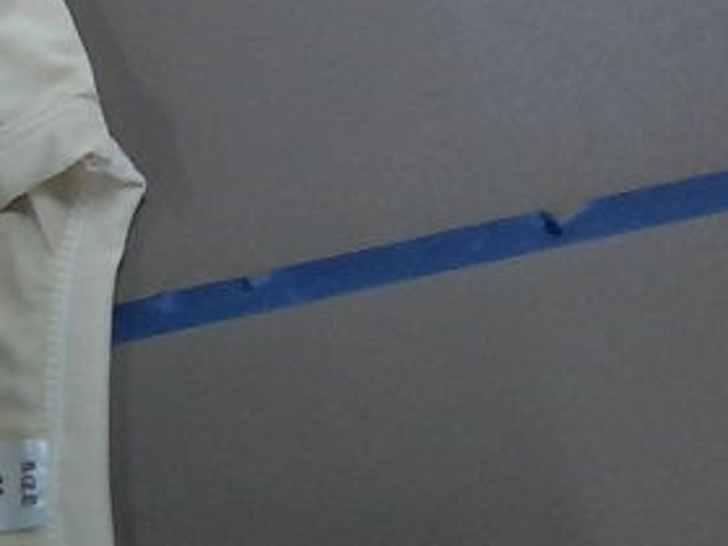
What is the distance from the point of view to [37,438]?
279mm

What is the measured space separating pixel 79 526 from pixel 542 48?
0.161 m

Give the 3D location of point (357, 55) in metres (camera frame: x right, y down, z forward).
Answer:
(-0.002, -0.056, 0.308)

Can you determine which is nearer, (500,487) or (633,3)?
(500,487)

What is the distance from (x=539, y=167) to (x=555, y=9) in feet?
0.144

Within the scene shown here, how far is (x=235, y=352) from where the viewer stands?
0.289m

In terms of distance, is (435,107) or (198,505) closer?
(198,505)

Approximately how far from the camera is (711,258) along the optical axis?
289 mm

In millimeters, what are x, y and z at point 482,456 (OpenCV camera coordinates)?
(26, 41, 279)

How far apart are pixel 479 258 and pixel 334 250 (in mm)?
35

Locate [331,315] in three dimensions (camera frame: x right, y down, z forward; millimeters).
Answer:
(-8, 10, 290)

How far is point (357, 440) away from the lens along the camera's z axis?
281 millimetres

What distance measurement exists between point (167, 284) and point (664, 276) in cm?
11.8

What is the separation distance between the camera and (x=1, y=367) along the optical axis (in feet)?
0.941

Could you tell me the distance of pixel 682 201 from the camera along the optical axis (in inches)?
11.55

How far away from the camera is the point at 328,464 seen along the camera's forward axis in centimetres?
28.0

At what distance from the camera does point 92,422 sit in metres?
0.280

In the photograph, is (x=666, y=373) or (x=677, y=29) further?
(x=677, y=29)

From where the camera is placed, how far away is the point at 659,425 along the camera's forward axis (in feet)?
0.918

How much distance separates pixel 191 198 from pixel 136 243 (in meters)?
0.018
